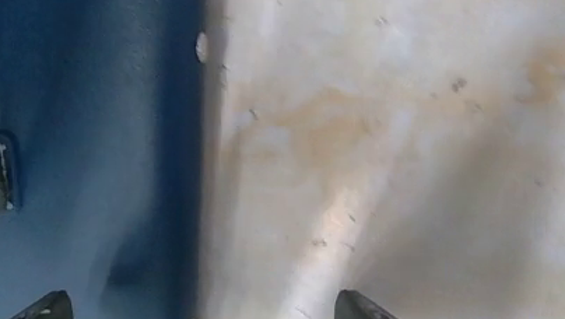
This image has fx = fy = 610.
**Question:** Can you tell how far the point at <153, 316> is from the camera? Tell me briefly.
**Answer:** 5.9 inches from the camera.

**Question:** What depth would a depth sensor at the camera report for the point at <218, 178>? Tell me briefly.
**Answer:** The point at <218, 178> sits about 6.1 inches away.

**Question:** Tell me how far into the scene the point at <70, 185> sits, measured from the camera. Tell me briefly.
**Answer:** 5.9 inches, roughly.

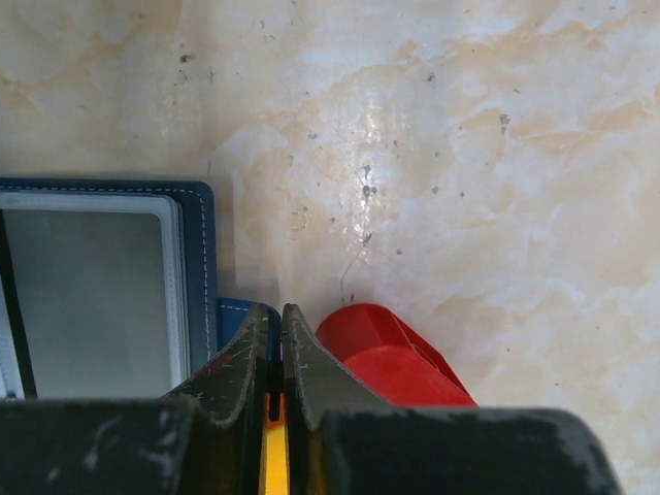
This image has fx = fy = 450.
**Question:** Can you tell how far the point at <179, 320> is from the camera? Tell me briefly.
**Answer:** 6.3 inches from the camera.

**Question:** What depth would a depth sensor at the camera report for the point at <90, 285>? Tell me briefly.
**Answer:** The point at <90, 285> sits about 6.0 inches away.

**Question:** Tell me how far into the scene the point at <42, 189> sits, measured from the camera. Tell me briefly.
**Answer:** 5.5 inches, roughly.

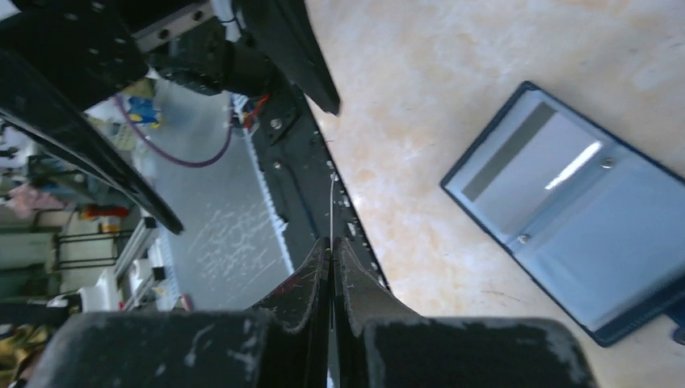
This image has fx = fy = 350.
**Question:** Can you tell how far the point at <487, 152> is from the camera? Tell me briefly.
**Answer:** 10.4 inches from the camera.

**Question:** What depth would a depth sensor at the camera report for the point at <79, 90>? Tell me briefly.
**Answer:** The point at <79, 90> sits about 6.0 inches away.

**Question:** Tell me how far into the scene the point at <388, 123> sits, measured from the camera. Tell me briefly.
**Answer:** 13.5 inches, roughly.

